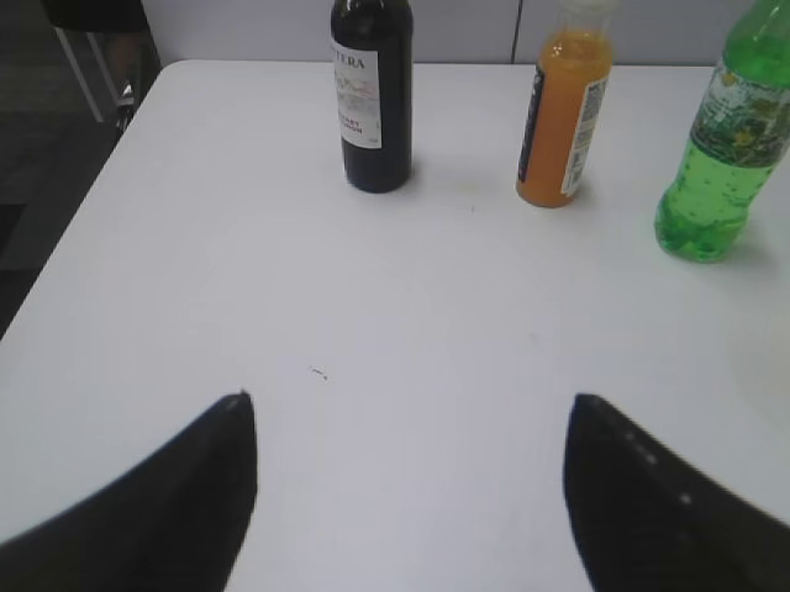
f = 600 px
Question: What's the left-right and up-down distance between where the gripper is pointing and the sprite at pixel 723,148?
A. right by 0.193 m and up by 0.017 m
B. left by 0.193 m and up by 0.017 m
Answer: A

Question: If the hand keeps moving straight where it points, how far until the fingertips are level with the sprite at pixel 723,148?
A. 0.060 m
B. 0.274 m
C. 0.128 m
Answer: B

